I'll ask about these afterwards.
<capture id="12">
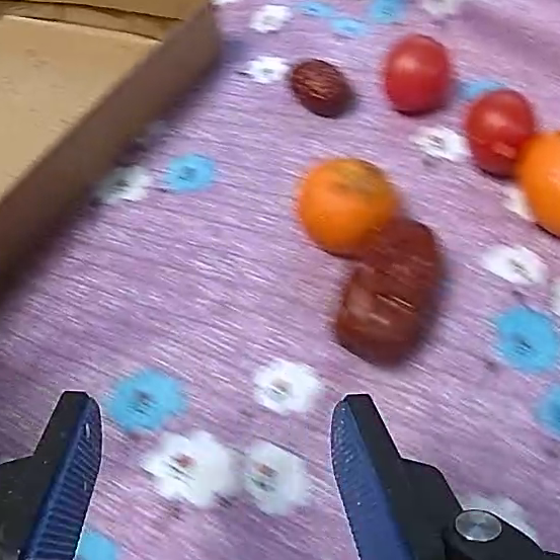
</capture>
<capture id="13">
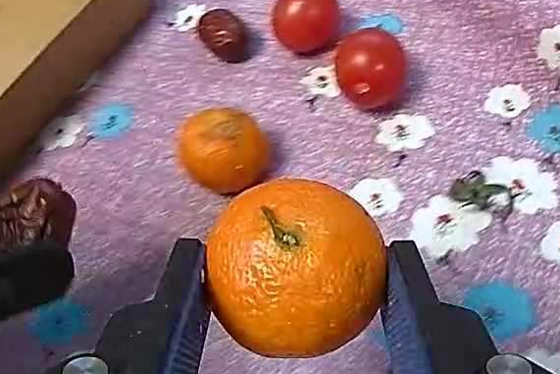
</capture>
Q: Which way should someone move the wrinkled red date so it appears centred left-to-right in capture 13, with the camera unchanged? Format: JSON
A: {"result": "right"}
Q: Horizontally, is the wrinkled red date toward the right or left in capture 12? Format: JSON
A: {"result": "right"}
